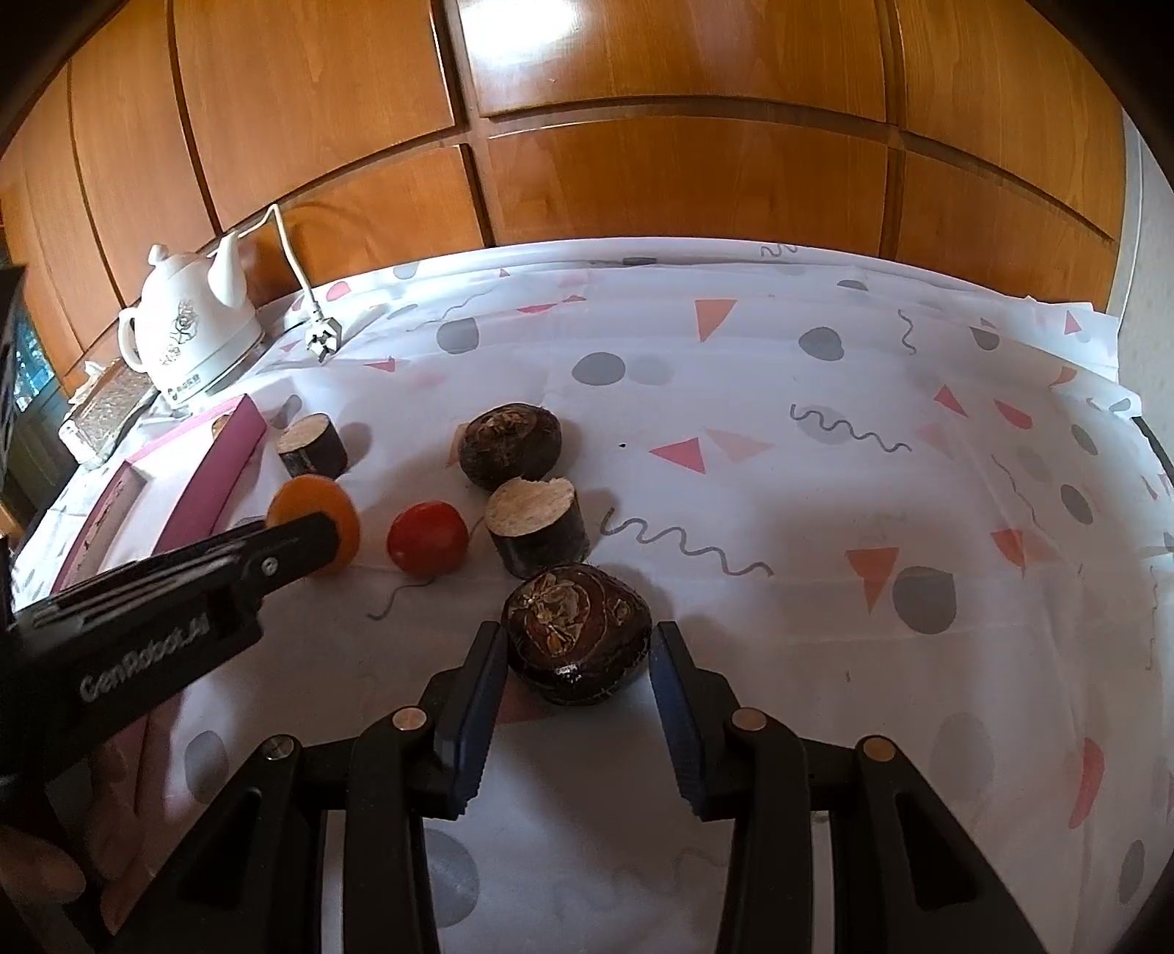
Q: To help someone find the dark hairy round fruit located at (577, 627), should I tell them to look right of the orange located at (303, 494) in the image?
A: Yes
Q: A point further along the ray from the dark hairy round fruit located at (577, 627) past the orange located at (303, 494) lies on which side of the orange located at (303, 494), right or left?
A: Left
